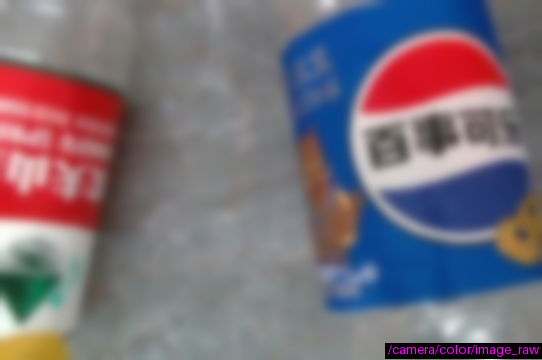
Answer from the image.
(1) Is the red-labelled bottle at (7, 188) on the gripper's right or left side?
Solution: Horizontally, the red-labelled bottle at (7, 188) is offset from the gripper to the left.
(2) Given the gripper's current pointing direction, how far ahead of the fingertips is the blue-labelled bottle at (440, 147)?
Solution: Ignoring sideways offset, the blue-labelled bottle at (440, 147) is ahead of the fingertips along the gripper's pointing direction by 49 millimeters.
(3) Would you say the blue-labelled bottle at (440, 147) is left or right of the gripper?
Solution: For alignment with the blue-labelled bottle at (440, 147), the direction of travel is right.
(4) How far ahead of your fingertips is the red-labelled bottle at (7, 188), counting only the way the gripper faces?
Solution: In the pointing direction, the distance still to close between the jaws and the red-labelled bottle at (7, 188) is 79 millimeters.
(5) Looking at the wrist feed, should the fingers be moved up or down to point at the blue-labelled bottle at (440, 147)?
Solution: For the jaws to point directly at the blue-labelled bottle at (440, 147), the camera frame direction is up.
